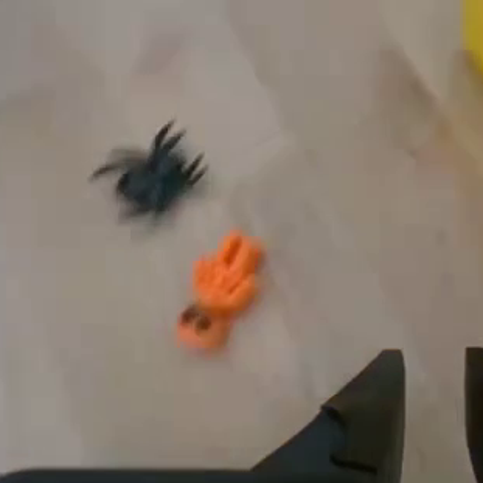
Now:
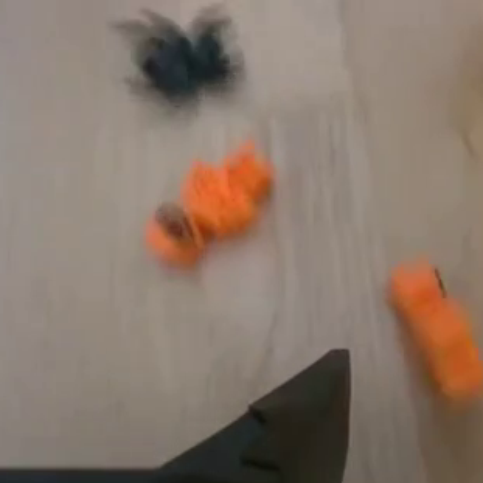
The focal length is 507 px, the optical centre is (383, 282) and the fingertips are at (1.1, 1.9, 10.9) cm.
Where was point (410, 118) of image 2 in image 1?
[354, 150]
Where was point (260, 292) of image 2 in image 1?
[284, 347]
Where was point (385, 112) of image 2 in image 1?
[331, 153]
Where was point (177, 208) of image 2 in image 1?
[196, 305]
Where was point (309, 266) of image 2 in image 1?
[317, 310]
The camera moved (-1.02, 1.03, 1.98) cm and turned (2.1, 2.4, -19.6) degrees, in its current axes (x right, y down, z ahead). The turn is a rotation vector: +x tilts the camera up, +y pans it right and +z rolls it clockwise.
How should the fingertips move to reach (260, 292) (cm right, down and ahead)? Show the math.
Match in image 1: (284, 347)
Lens distortion: small
Without the rotation = (284, 347) rotated by (-2.1, -2.4, 19.6) degrees = (242, 325)
Disparity in y = 325 - 292 = 33 px
Pixels from centre = 325 - 282 = 43 px
Depth = (focal length · move down - pixels from centre · move ahead) / disparity = (507 · 1.03 - 43 · 1.98) / 33 = (522.21 - 85.14) / 33 = 437.07 / 33 = 13.2 cm
Right of the camera = (x - centre x) · depth / focal length = (260 - 383) · 13.2 / 507 = -3.2 cm
Down from the camera = (y - centre y) · depth / focal length = (292 - 282) · 13.2 / 507 = 0.3 cm
From the fingertips = (right, down, depth) - fingertips = (-3.2, 0.3, 13.2) - (1.1, 1.9, 10.9) = (-4.3, -1.6, 2.3) cm
Would the fingertips close on that exact spot? no
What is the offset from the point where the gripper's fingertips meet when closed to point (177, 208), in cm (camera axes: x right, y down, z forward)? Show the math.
Match in image 1: (196, 305)
Lens distortion: small
Without the rotation = (196, 305) rotated by (-2.1, -2.4, 19.6) degrees = (172, 255)
Disparity in y = 255 - 208 = 47 px
Pixels from centre = 255 - 282 = -27 px
Depth = (focal length · move down - pixels from centre · move ahead) / disparity = (507 · 1.03 - (-27) · 1.98) / 47 = (522.21 - (-53.46)) / 47 = 575.67 / 47 = 12.2 cm
Right of the camera = (x - centre x) · depth / focal length = (177 - 383) · 12.2 / 507 = -5.0 cm
Down from the camera = (y - centre y) · depth / focal length = (208 - 282) · 12.2 / 507 = -1.8 cm
From the fingertips = (right, down, depth) - fingertips = (-5.0, -1.8, 12.2) - (1.1, 1.9, 10.9) = (-6.1, -3.7, 1.3) cm
Would the fingertips close on that exact spot? no
